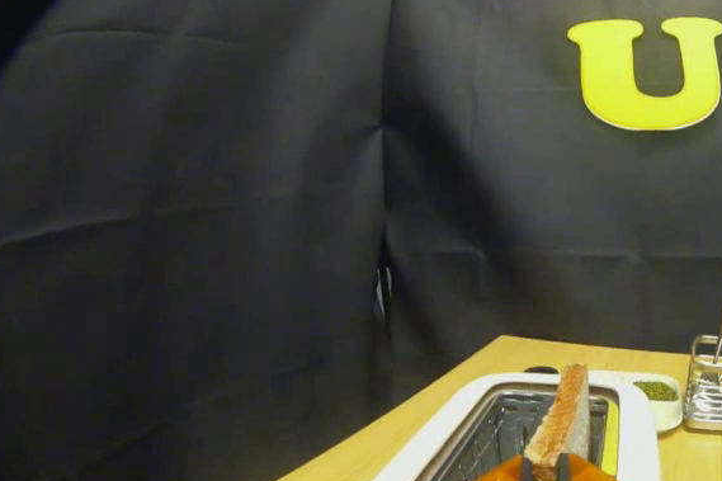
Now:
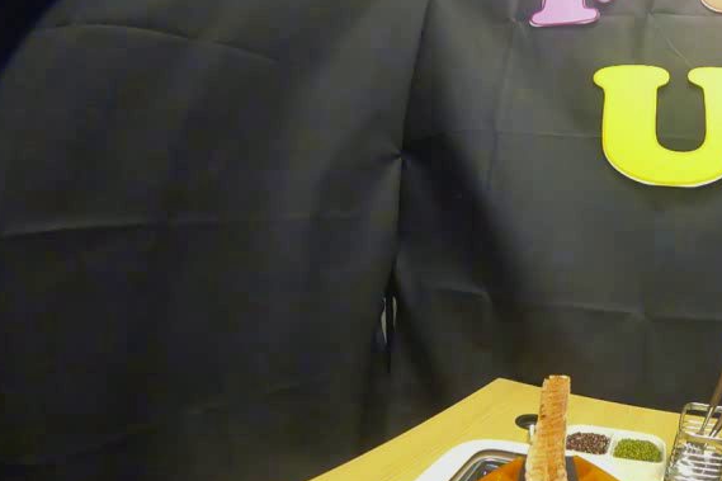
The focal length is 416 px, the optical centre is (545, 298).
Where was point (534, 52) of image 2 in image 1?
[506, 16]
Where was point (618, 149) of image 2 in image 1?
[599, 98]
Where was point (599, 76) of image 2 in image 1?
[573, 33]
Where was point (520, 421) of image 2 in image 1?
[530, 371]
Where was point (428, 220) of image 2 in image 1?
[414, 186]
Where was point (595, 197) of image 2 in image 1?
[580, 147]
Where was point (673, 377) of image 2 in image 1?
[677, 315]
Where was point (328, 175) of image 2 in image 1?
[309, 151]
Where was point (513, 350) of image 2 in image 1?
[513, 306]
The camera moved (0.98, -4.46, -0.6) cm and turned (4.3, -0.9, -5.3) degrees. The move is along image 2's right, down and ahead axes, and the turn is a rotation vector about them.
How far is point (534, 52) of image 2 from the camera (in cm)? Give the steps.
In image 1: (506, 16)
Lens distortion: too large to triangulate
Depth ≈ 81.6 cm
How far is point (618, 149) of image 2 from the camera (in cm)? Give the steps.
In image 1: (599, 98)
Lens distortion: too large to triangulate
Depth ≈ 78.5 cm
